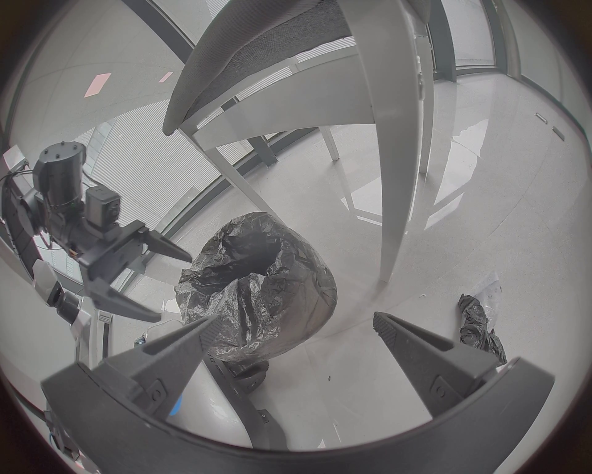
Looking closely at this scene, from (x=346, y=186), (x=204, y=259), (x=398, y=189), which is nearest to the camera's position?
(x=398, y=189)

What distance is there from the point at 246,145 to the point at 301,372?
1.051 metres

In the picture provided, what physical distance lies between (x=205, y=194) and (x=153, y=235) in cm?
86.1

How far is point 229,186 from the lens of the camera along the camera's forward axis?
2.956ft

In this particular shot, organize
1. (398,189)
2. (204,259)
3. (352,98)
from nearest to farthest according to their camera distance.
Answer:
(352,98) < (398,189) < (204,259)

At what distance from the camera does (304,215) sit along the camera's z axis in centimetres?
54.0

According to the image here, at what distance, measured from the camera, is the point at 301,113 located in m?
0.086

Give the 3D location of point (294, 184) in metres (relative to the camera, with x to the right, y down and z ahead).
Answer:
(-0.003, -0.222, 0.644)

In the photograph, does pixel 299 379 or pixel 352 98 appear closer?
pixel 352 98

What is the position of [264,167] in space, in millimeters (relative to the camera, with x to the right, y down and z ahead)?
(-172, -392, 838)

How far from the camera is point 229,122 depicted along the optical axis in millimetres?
136

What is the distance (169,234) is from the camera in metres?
1.014

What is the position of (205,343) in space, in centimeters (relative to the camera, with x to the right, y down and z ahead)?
(-4.7, 5.6, 6.9)

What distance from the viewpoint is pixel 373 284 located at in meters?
0.346

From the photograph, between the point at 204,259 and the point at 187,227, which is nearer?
the point at 204,259

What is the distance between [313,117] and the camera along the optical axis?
0.086 meters

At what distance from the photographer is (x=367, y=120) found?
69mm

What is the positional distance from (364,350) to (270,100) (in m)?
0.426

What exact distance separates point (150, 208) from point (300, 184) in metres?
1.078

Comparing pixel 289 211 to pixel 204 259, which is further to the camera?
pixel 289 211

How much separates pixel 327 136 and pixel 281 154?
37.3cm

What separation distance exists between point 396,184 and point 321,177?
53.0 cm

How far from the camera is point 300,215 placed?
548mm
